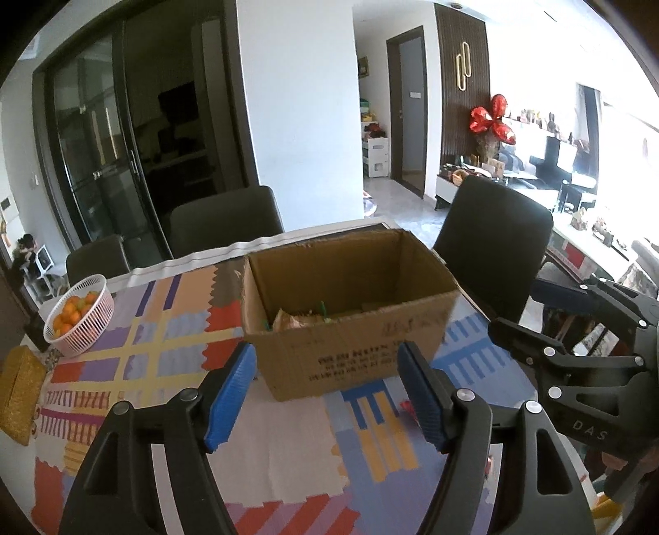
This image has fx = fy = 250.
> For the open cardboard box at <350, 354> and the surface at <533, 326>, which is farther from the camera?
The surface at <533, 326>.
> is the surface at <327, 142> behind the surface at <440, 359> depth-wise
Yes.
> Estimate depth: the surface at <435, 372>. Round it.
About 9 centimeters.
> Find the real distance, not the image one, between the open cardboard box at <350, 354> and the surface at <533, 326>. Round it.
About 158 centimeters.
